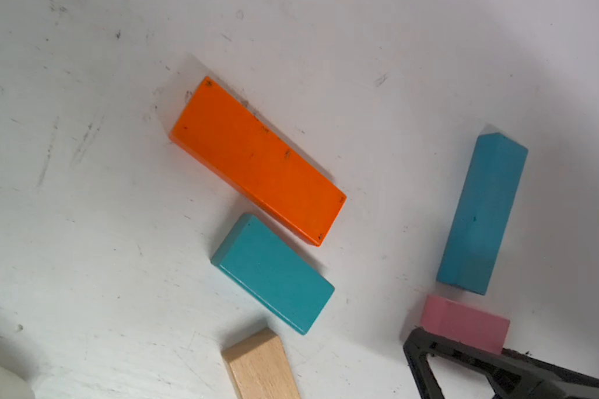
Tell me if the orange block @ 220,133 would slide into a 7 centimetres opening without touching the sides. yes
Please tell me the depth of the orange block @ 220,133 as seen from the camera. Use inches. 6.9 inches
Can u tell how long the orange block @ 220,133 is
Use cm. 8.8 centimetres
